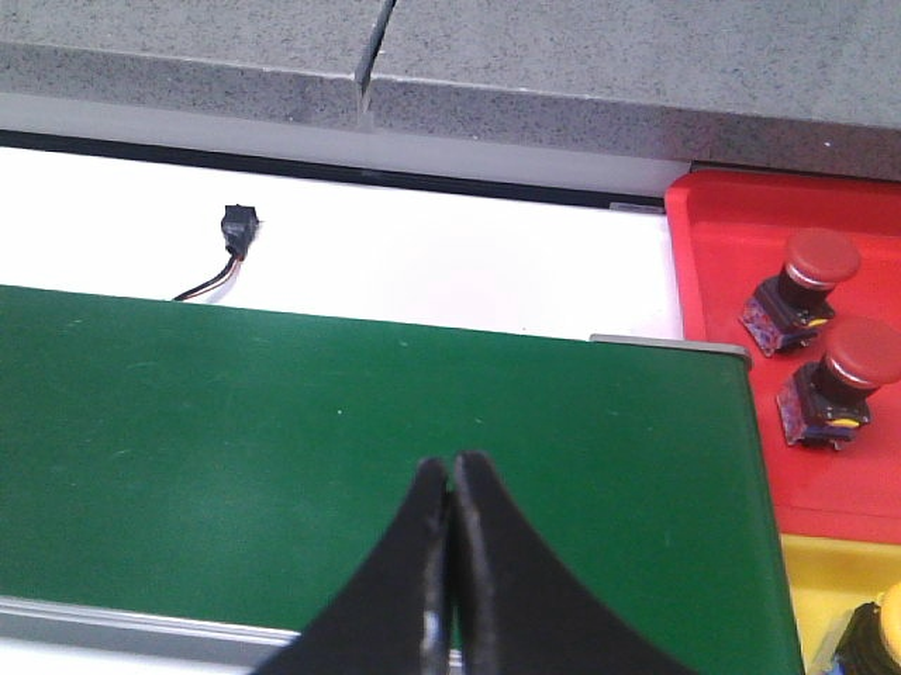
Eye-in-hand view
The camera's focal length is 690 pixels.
Would the NumPy slice img[:, img.shape[1] // 2:] include the part of the red plastic tray at pixel (x=734, y=221)?
yes
To nudge the red button at pixel (x=862, y=345) with the gripper, which way should the gripper head, right or left, from the camera's view?
right
Measuring sideways from the yellow plastic tray at pixel (x=836, y=575), which edge of the frame, left or right, could a ruler reach only in the longest distance?
left
